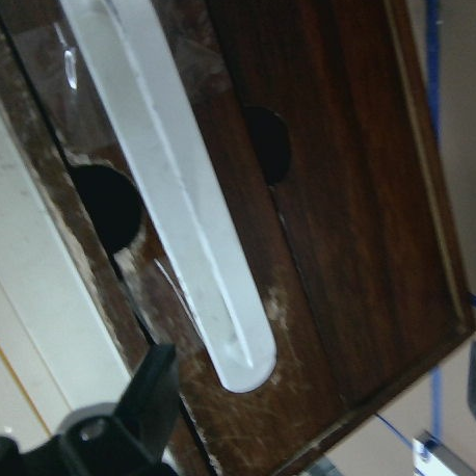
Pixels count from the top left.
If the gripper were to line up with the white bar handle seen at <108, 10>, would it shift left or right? Left
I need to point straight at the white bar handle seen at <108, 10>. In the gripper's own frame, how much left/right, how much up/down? 7.4 centimetres left / 10.8 centimetres up
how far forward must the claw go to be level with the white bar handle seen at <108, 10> 3.0 centimetres
